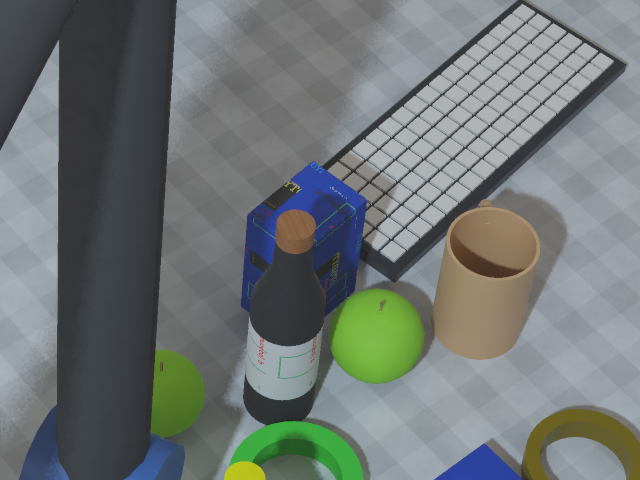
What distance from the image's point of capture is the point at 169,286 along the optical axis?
72.71 inches

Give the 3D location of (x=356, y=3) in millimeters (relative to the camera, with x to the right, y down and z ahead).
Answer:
(36, -234, 2085)

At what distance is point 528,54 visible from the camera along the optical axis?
2.03m

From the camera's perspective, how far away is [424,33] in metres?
2.07

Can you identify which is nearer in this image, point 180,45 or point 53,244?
point 53,244

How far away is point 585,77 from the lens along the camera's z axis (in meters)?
2.02

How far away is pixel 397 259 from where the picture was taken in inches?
73.48

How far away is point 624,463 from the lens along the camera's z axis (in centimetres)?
175.8

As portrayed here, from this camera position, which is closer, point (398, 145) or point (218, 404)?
point (218, 404)

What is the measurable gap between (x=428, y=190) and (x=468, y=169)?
1.93 inches

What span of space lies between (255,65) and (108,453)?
0.65 metres

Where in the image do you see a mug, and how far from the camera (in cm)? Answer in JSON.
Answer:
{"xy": [479, 301], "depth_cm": 175.9}

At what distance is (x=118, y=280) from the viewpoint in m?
1.32

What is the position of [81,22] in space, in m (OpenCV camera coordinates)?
(-0.132, -0.121, 1.169)

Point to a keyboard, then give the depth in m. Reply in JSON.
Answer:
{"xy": [467, 131], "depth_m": 1.965}

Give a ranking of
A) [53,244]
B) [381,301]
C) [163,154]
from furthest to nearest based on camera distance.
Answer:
[53,244]
[381,301]
[163,154]

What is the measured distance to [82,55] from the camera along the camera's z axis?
1.19 metres

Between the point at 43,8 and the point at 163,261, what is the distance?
2.844ft

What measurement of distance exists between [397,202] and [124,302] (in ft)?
1.98
